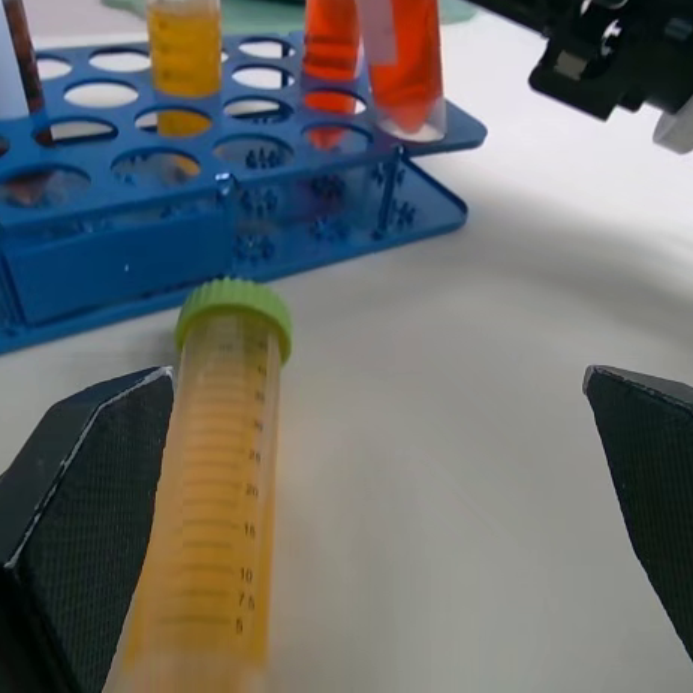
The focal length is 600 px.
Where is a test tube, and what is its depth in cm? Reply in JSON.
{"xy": [397, 5], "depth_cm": 19.9}
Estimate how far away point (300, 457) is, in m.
0.17
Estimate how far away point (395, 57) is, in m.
0.21
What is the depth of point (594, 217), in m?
0.29
